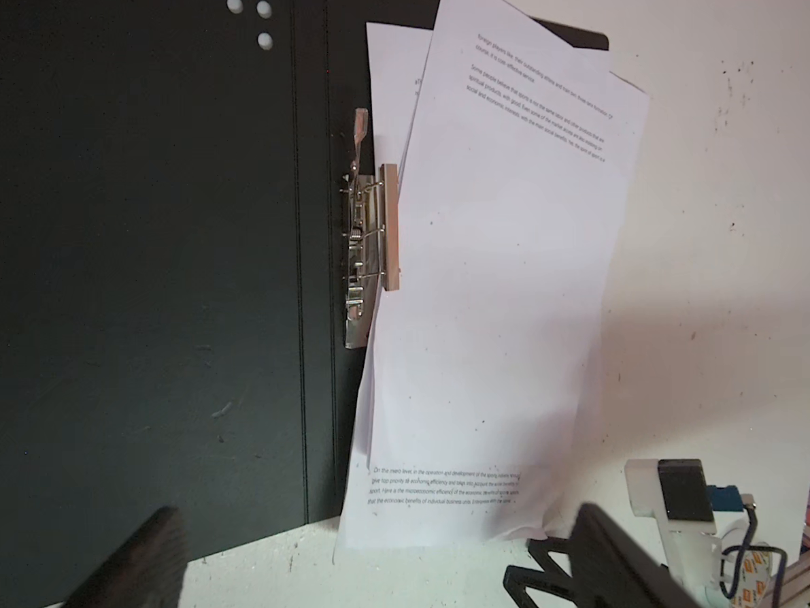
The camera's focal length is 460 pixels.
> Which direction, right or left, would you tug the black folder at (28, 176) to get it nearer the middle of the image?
Right
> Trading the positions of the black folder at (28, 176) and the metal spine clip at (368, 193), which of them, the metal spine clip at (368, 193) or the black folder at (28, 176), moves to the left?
The metal spine clip
